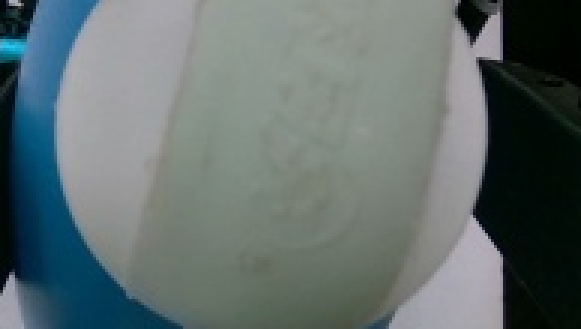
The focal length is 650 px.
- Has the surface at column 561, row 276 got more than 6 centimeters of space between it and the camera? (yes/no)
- yes
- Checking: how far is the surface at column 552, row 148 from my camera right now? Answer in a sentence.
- The surface at column 552, row 148 is at a depth of 9.0 centimeters.
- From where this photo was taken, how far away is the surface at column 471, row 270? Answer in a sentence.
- The camera is separated from the surface at column 471, row 270 by 31.5 centimeters.
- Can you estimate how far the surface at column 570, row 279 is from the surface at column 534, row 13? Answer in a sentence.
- A string stretched from the surface at column 534, row 13 to the surface at column 570, row 279 would measure 41.6 centimeters.
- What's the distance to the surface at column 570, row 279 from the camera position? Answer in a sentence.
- Judging by eye, the surface at column 570, row 279 is 8.9 centimeters from the camera.
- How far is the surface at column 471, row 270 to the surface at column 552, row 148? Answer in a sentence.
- Between the surface at column 471, row 270 and the surface at column 552, row 148, the distance is 23.5 centimeters.
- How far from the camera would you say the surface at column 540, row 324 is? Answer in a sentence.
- The surface at column 540, row 324 sits 47.6 centimeters from the camera.
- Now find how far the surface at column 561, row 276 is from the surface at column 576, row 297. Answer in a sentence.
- The vector from the surface at column 576, row 297 to the surface at column 561, row 276 has a length of 0.4 centimeters.
